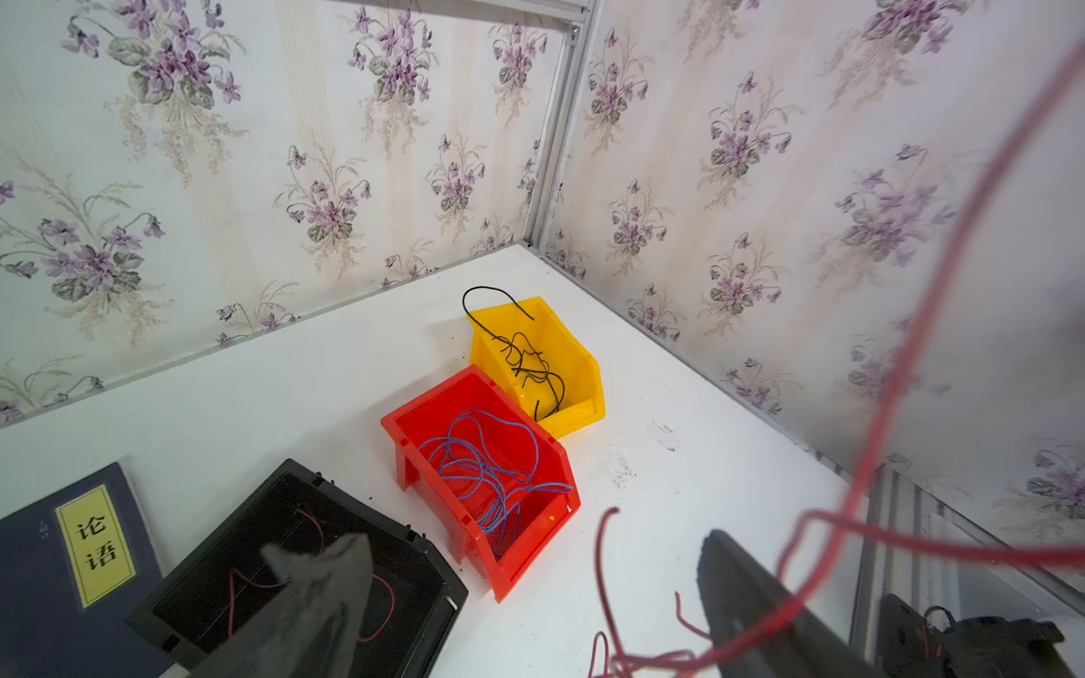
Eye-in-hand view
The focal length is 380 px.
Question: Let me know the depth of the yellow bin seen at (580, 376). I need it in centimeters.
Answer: 50.7 centimeters

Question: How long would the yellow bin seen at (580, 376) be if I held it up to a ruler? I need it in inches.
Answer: 7.7 inches

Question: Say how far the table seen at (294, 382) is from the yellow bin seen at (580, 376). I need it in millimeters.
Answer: 354 millimeters

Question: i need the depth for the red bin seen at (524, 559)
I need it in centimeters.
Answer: 34.4 centimeters

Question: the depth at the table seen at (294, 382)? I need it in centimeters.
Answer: 46.1 centimeters

